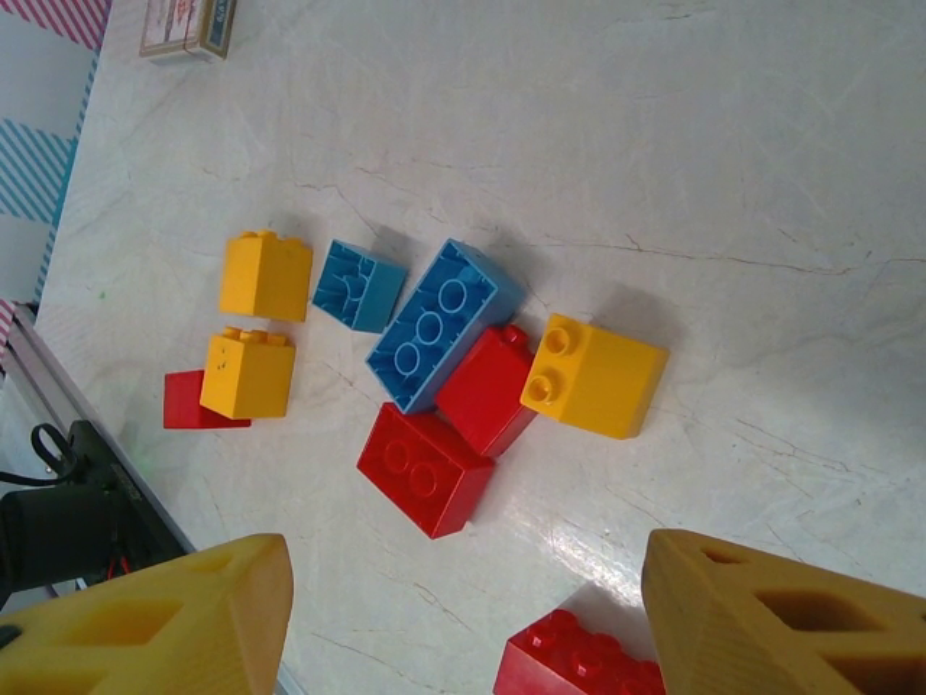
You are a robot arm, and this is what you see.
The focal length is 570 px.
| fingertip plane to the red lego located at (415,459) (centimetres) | 11.1 |
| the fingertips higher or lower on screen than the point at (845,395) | lower |
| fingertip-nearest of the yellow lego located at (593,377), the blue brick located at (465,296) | yellow lego |
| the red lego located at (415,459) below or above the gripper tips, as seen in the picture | above |
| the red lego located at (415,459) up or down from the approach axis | down |
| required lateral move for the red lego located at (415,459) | left |
